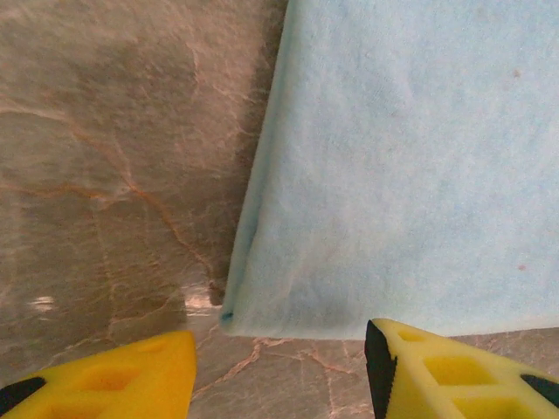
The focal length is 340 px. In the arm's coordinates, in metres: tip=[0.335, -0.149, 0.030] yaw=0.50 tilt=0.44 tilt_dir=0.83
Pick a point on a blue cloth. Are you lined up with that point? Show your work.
Blue cloth: pixel (403, 201)
Spot straight below the gripper: (259, 306)
Error right in the image: about 0.053 m
Error up in the image: about 0.027 m
Image right, in the arm's axes = (cos(yaw), sin(yaw)) = (cos(0.50), sin(0.50)) = (0.878, 0.479)
Image up, in the arm's axes = (-sin(yaw), cos(yaw)) = (-0.479, 0.878)
Move = error right * image right + error up * image up = 0.053 * (0.878, 0.479) + 0.027 * (-0.479, 0.878) = (0.034, 0.049) m
New position = tip + move = (0.335, -0.149) + (0.034, 0.049) = (0.369, -0.100) m
Length of the move = sqrt(0.034^2 + 0.049^2) = 0.060 m
Lined up (within 0.02 m)? 0.060 >= 0.02, so no
